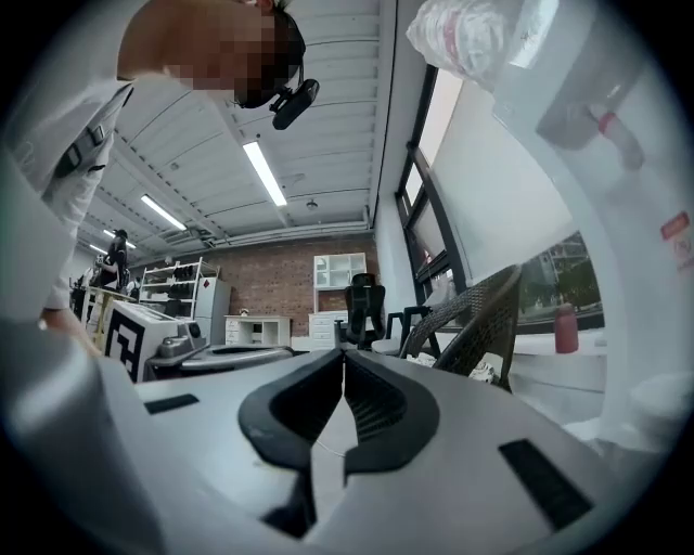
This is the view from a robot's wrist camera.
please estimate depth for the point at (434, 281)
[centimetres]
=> 185 cm
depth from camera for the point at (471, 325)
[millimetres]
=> 220 mm
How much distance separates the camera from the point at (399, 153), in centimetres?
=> 182 cm
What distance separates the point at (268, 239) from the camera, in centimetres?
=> 345 cm
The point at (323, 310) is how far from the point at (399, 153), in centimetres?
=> 286 cm
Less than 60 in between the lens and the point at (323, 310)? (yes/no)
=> no
